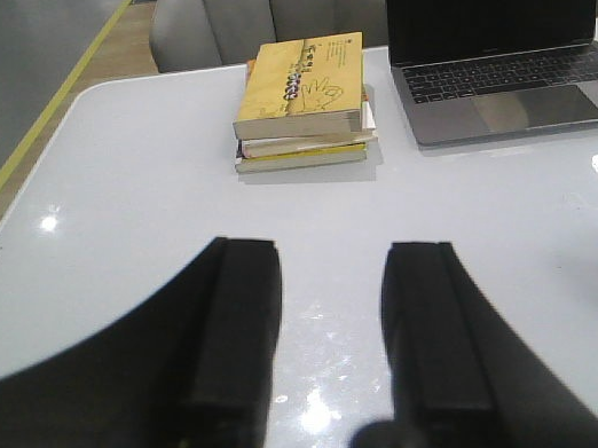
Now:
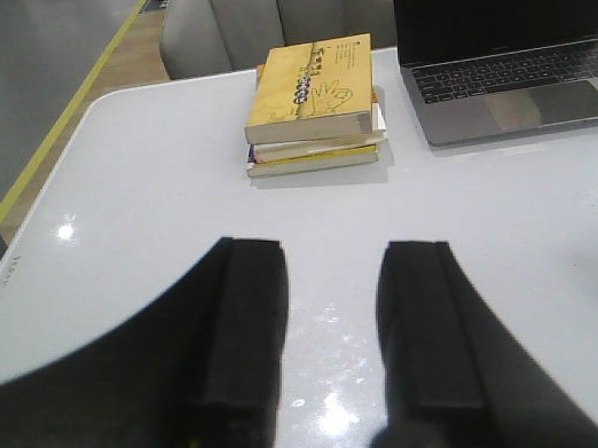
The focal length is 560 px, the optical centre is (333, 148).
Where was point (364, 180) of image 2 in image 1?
[353, 178]
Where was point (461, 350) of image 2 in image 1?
on the gripper
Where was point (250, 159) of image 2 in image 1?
[238, 155]
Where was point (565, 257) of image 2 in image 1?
[549, 259]
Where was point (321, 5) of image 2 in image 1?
[313, 2]
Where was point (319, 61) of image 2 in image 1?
[309, 58]
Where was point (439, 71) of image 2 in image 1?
[429, 71]
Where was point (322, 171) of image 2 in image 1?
[310, 168]
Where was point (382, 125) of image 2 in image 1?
[371, 124]
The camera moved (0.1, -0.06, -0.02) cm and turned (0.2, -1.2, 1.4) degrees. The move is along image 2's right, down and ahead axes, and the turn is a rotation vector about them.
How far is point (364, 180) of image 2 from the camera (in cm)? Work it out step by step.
In image 1: (353, 178)
Lens distortion: small
With the camera's turn undone = (353, 178) rotated by (-0.2, 1.2, -1.4) degrees = (366, 179)
Shift in x = 366 - 364 = 2 px, too small to triangulate
Depth by eye ~ 62.5 cm
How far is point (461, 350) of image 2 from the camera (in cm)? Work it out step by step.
In image 1: it moves with the camera, so can't triangulate
Depth by eye ~ 8.1 cm
